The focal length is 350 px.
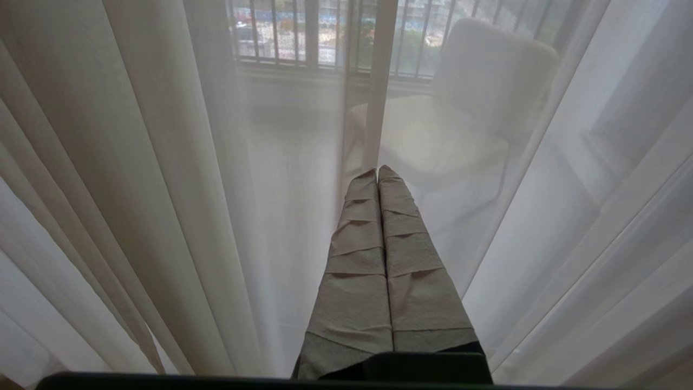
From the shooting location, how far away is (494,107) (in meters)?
0.39

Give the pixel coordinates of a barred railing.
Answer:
(303, 33)

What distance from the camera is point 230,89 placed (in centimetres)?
36.4

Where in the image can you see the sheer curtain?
[163, 163]

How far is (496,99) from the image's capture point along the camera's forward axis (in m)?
0.38

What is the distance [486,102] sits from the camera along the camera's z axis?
38.2 centimetres

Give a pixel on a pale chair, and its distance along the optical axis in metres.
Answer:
(476, 108), 0.388 metres
